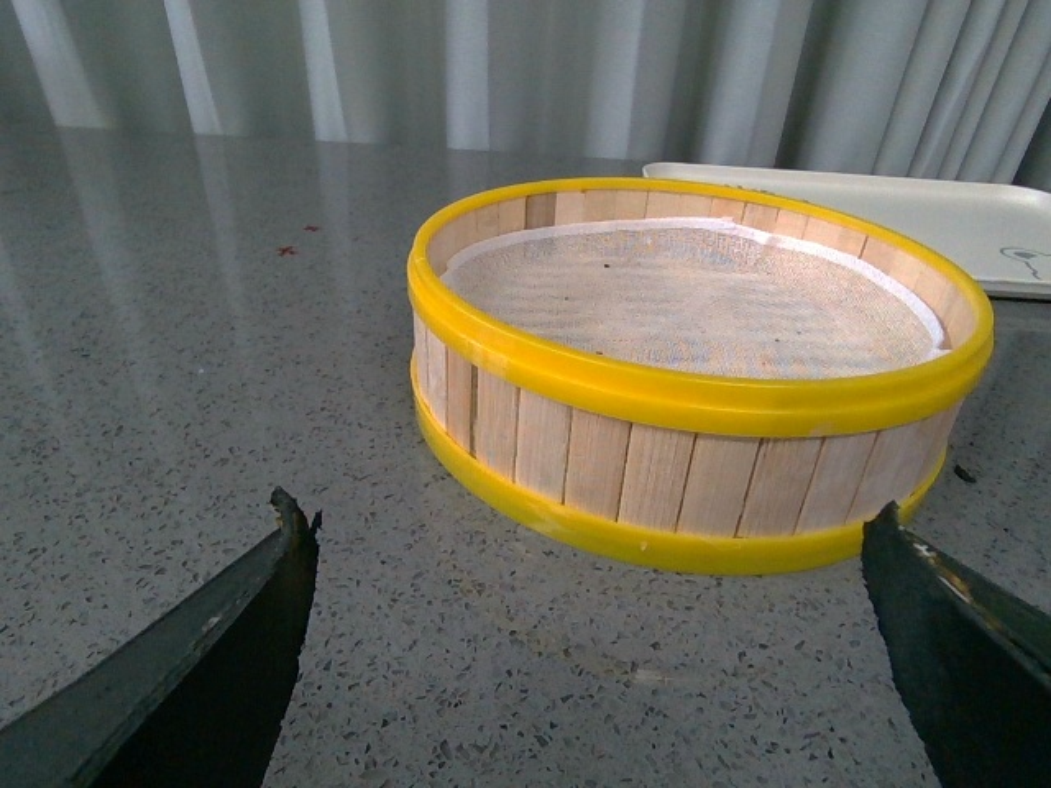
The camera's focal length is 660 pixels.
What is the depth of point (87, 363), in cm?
29.0
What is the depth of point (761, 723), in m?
0.16
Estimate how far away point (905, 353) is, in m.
0.26
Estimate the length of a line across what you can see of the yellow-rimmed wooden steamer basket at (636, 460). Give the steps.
Physical span ≈ 17.7 cm
Opposite edges: (414, 351), (960, 403)
Span in pixels = sqrt((960 - 414)^2 + (403 - 351)^2) = 548 px
